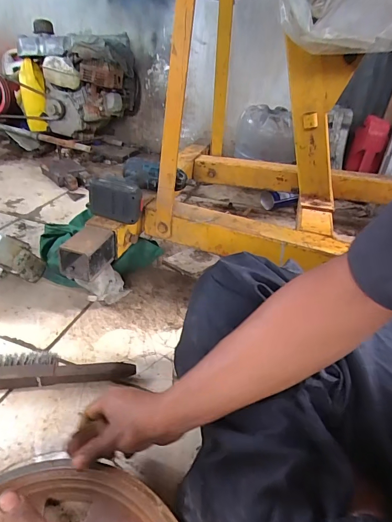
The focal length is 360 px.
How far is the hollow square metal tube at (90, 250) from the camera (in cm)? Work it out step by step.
Opposite edges: (87, 225), (87, 282)
Physical size ≈ 11.1 cm
Apparent size = 282 - 225 = 57 px
Depth = focal length * physical size / apparent size = 360 * 11.1 / 57 = 70.1 cm
